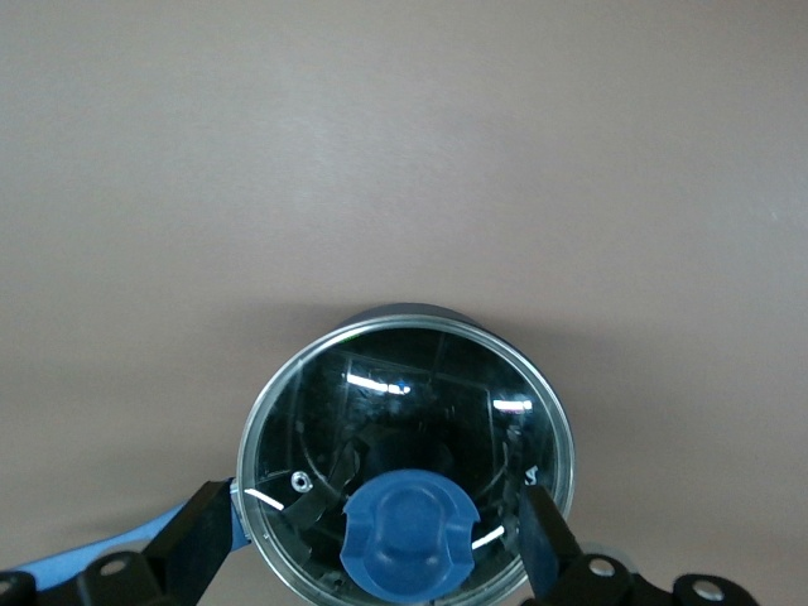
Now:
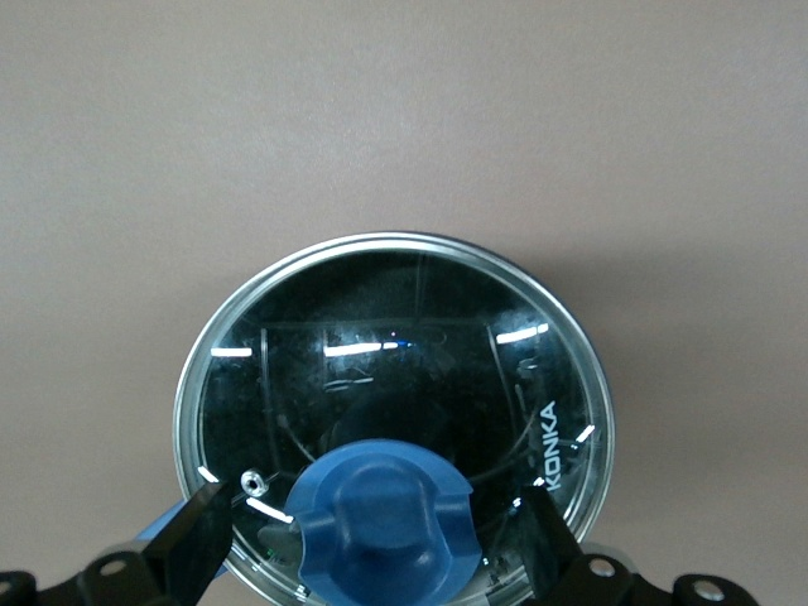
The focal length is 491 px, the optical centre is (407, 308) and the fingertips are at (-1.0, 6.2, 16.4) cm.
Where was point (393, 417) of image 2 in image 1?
[416, 451]
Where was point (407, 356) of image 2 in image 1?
[421, 402]
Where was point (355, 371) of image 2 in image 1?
[380, 409]
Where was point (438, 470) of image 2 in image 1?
[459, 498]
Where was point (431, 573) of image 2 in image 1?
[434, 572]
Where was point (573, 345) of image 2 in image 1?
[555, 420]
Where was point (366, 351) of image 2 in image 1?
[390, 394]
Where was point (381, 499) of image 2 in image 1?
[410, 513]
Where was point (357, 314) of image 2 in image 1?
[388, 363]
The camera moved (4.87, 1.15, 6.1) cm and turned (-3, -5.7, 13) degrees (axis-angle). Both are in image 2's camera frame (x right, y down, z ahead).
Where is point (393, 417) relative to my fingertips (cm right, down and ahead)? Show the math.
Same point in image 1: (416, 451)
Lens distortion: small
Corrected for the turn = (416, 451) rotated by (3, 5.7, -13) degrees = (493, 414)
Disparity in x = 493 - 393 = 100 px
Pixels from centre = 493 - 407 = 86 px
Depth = (focal length * move right - pixels from centre * move ahead) / disparity = (491 * 4.87 - 86 * 6.1) / 100 = (2391.17 - 524.6) / 100 = 1866.57 / 100 = 18.7 cm
Right of the camera = (x - centre x) * depth / focal length = (393 - 407) * 18.7 / 491 = -0.5 cm
Down from the camera = (y - centre y) * depth / focal length = (417 - 308) * 18.7 / 491 = 4.2 cm
Offset = (right, down, depth) - fingertips = (-0.5, 4.2, 18.7) - (-1.0, 6.2, 16.4) = (0.5, -2.0, 2.3) cm
Would the fingertips close on that exact spot? no
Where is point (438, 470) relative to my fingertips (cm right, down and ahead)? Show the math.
Same point in image 1: (459, 498)
Lens distortion: small
Corrected for the turn = (459, 498) rotated by (3, 5.7, -13) degrees = (546, 451)
Disparity in x = 546 - 438 = 108 px
Pixels from centre = 546 - 407 = 139 px
Depth = (focal length * move right - pixels from centre * move ahead) / disparity = (491 * 4.87 - 139 * 6.1) / 108 = (2391.17 - 847.9) / 108 = 1543.27 / 108 = 14.3 cm
Right of the camera = (x - centre x) * depth / focal length = (438 - 407) * 14.3 / 491 = 0.9 cm
Down from the camera = (y - centre y) * depth / focal length = (470 - 308) * 14.3 / 491 = 4.7 cm
Offset = (right, down, depth) - fingertips = (0.9, 4.7, 14.3) - (-1.0, 6.2, 16.4) = (1.9, -1.5, -2.1) cm
Would the fingertips close on that exact spot? maybe
